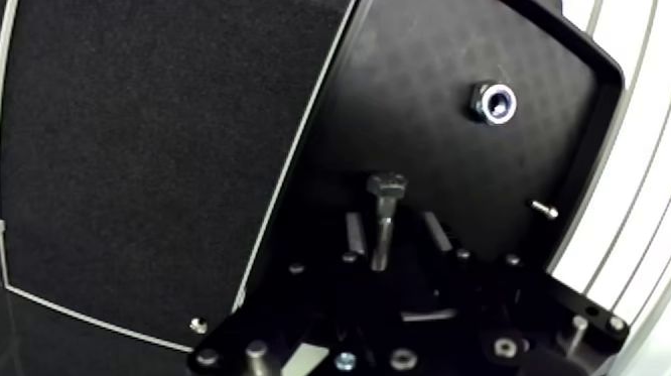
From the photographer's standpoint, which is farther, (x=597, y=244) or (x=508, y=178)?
(x=597, y=244)

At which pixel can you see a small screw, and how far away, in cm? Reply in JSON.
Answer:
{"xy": [545, 209], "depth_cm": 19.0}

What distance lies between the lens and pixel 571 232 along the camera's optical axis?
0.213m

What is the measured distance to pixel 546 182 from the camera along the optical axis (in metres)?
0.192

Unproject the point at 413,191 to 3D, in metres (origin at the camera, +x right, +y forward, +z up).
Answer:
(0.038, 0.184, -0.001)

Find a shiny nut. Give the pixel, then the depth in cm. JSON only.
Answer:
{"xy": [493, 103], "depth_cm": 17.0}

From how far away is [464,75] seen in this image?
169mm

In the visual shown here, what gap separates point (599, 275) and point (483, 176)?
14.2 cm

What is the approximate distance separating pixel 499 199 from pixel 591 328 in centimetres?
10.4

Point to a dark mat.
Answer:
(148, 150)

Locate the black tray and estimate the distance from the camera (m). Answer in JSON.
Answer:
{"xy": [420, 150], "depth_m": 0.178}

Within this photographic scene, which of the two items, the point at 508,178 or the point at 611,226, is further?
the point at 611,226

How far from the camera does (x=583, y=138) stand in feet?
0.607

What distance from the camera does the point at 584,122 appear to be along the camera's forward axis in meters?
0.184

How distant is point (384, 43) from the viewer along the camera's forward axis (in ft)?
0.527

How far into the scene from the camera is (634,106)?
0.189 m

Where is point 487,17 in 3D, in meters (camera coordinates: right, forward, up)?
(0.072, 0.161, 0.081)

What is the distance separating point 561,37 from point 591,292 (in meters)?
0.183

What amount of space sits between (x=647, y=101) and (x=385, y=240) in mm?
201

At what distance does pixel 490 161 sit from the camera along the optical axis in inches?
7.23

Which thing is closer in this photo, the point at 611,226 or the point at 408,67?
the point at 408,67
